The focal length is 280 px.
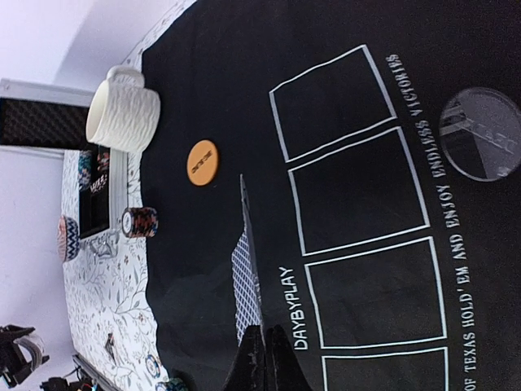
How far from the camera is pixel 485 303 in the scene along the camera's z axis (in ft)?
0.406

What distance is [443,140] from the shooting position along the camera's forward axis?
0.497 feet

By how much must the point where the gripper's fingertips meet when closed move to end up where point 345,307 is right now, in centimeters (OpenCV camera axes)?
(5.9, 3.0, 9.1)

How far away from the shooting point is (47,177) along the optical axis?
2.629 feet

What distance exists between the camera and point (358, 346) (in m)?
0.174

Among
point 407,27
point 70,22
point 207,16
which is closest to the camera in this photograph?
point 407,27

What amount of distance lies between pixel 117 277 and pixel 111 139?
241 mm

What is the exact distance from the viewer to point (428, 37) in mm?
158

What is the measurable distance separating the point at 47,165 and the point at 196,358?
93.8cm

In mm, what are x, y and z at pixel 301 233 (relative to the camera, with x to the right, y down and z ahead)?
(31, 31, 213)

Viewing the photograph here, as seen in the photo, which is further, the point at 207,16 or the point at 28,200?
the point at 28,200

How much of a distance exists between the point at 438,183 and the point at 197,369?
0.308 metres

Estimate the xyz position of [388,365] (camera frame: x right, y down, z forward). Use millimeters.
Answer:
(89, 121, 157)

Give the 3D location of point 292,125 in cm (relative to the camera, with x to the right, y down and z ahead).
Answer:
(2.5, -5.7, 22.7)

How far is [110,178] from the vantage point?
1.286 ft

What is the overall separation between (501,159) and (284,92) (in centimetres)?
18.1

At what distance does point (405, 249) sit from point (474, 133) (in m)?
0.088

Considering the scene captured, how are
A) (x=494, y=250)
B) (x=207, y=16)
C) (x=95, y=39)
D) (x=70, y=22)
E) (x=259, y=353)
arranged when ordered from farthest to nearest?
(x=95, y=39) > (x=70, y=22) > (x=207, y=16) > (x=494, y=250) > (x=259, y=353)

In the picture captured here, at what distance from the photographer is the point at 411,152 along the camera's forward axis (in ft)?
0.544

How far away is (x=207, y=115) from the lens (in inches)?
11.79

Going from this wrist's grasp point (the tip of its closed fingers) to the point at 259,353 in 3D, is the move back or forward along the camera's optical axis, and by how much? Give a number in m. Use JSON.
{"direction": "back", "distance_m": 0.018}

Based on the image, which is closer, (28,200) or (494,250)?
(494,250)

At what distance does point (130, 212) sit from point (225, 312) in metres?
0.173

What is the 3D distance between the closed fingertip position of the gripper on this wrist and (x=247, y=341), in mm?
16

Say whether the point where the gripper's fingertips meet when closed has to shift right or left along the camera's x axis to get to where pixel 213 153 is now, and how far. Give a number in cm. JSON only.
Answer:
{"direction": "left", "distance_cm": 5.1}

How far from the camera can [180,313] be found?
29.7 centimetres

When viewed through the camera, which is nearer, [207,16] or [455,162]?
[455,162]
